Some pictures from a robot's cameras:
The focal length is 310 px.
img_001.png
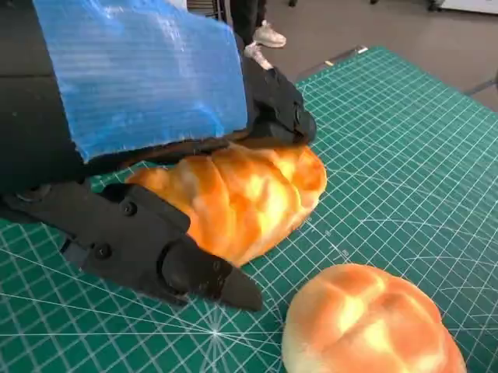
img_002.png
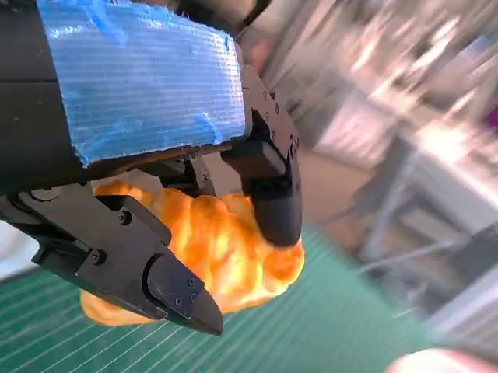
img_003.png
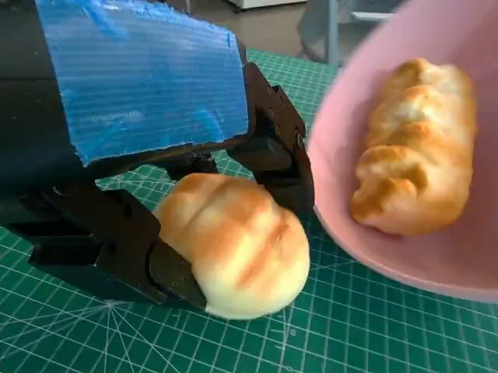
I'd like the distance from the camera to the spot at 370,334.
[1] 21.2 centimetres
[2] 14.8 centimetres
[2] 14.8 centimetres

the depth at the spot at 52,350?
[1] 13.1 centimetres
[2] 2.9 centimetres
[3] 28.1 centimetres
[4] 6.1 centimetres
[1] 13.1 centimetres

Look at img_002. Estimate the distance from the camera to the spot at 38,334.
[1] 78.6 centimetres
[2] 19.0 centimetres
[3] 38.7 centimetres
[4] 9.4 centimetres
[2] 19.0 centimetres

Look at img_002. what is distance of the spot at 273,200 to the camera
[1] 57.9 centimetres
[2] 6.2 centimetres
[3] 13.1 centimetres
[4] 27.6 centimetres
[3] 13.1 centimetres

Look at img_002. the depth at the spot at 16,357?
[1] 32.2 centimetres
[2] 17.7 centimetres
[2] 17.7 centimetres

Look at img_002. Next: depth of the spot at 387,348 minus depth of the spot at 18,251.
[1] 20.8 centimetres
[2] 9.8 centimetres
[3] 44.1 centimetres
[2] 9.8 centimetres

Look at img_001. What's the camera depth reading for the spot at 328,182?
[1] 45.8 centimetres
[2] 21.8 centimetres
[2] 21.8 centimetres

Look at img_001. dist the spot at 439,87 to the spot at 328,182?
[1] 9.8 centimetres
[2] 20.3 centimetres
[2] 20.3 centimetres

